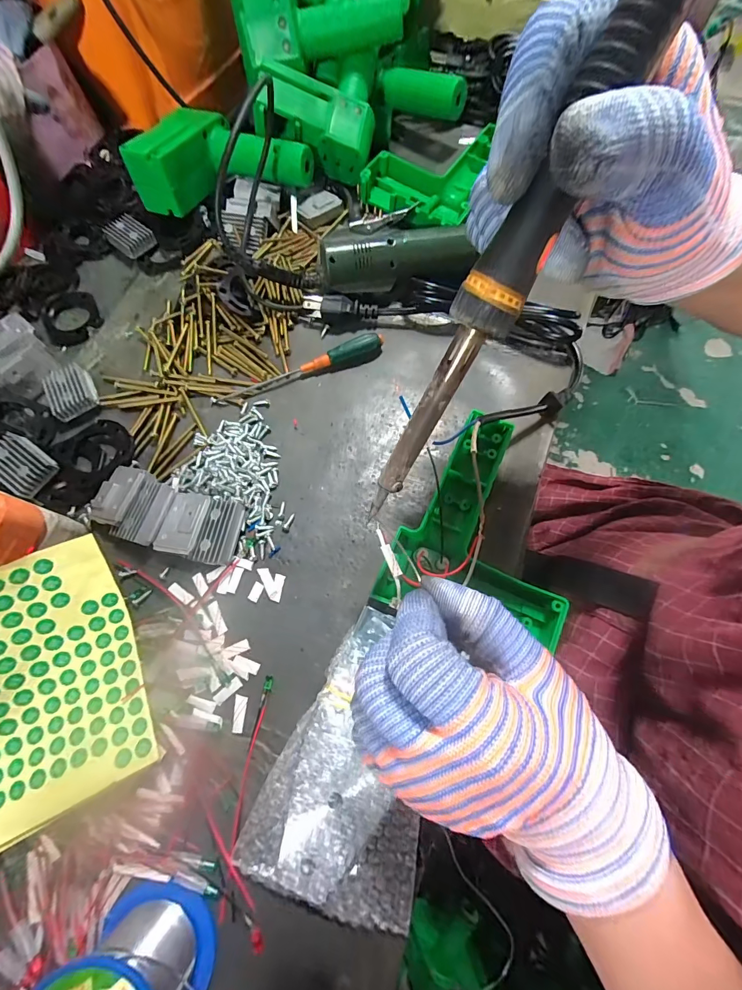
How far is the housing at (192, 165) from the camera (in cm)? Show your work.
Edges: (135, 188), (310, 148)
Physical size: about 17.9 cm
Size in pixels = sqrt((310 - 135)^2 + (188 - 148)^2) = 180 px
Focal length: about 390 px
Distance = focal length * physical size / size in pixels = 390 * 17.9 / 180 = 38.8 cm
